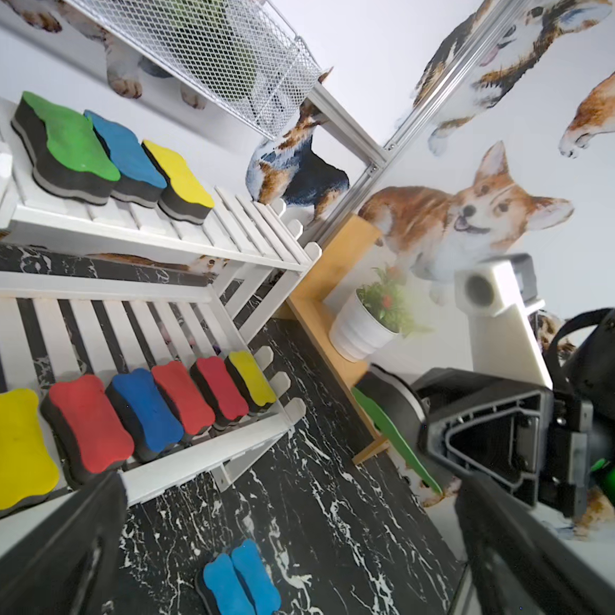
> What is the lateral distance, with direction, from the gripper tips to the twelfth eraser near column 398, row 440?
right: 6.1 cm
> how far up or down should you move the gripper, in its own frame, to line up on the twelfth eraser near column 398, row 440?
down: 7.8 cm
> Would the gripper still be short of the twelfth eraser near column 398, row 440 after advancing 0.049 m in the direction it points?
yep
